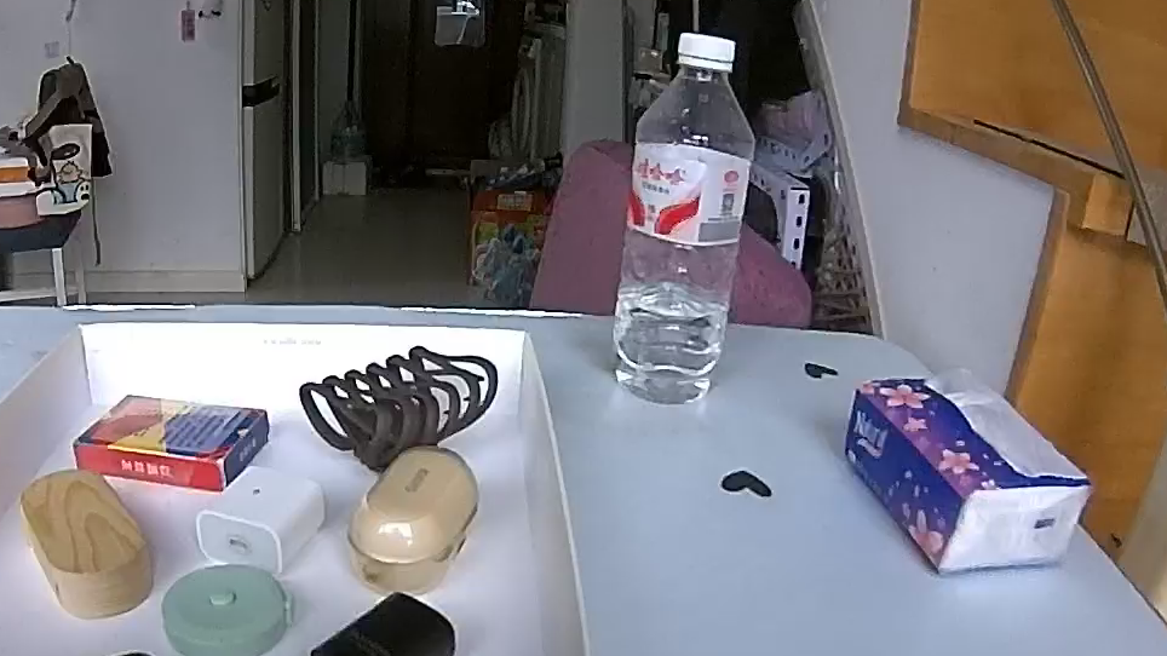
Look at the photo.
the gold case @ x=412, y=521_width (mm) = 43
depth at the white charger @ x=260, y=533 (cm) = 36.7
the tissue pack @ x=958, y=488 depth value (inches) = 14.9
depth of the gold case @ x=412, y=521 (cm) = 35.7
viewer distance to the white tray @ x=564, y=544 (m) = 0.336
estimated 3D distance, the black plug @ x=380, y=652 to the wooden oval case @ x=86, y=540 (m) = 0.143
